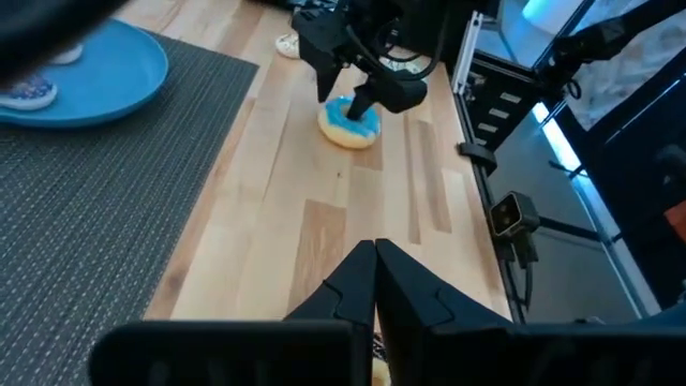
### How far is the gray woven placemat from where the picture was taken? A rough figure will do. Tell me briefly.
Maybe 11 inches.

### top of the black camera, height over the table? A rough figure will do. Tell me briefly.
Its top is 2 inches up.

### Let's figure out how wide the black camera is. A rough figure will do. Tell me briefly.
Maybe 2 inches.

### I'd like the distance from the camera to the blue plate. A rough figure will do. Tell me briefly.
I'd estimate 16 inches.

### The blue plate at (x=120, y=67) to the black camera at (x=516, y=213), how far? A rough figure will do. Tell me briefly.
Estimated: 19 inches.

